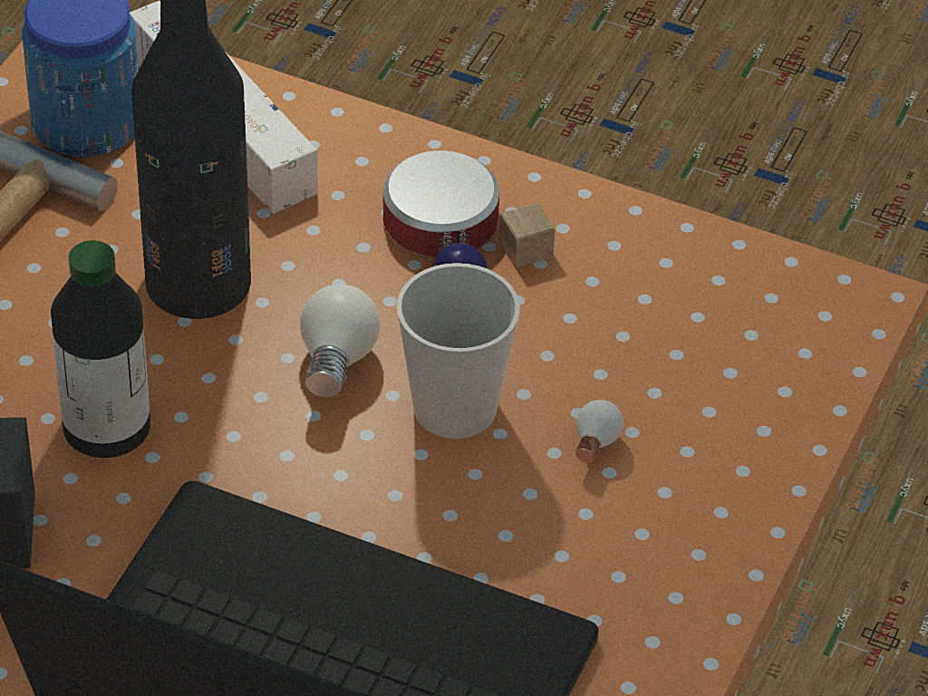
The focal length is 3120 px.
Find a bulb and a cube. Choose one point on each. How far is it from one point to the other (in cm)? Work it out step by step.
Bulb: at (597, 428), depth ~ 212.2 cm
Cube: at (526, 235), depth ~ 224.3 cm
Offset across the image ~ 14.3 cm
Depth offset = 224.3 - 212.2 = 12.1 cm
Straight-line distance = sqrt(offset across the image**2 + depth offset**2) = sqrt(14.3**2 + 12.1**2) = 18.7 cm
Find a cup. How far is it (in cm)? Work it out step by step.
Location: (457, 345)
Edge pixels: (451, 264), (478, 433)
Apparent span = sqrt((478 - 451)**2 + (433 - 264)**2) = 171 px
True span ~ 11.9 cm
Distance from the camera = focal length * true span / apparent span = 3120 * 11.9 / 171 = 217.1 cm
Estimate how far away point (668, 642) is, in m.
2.030
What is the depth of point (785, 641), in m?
2.873
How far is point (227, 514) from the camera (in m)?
2.080
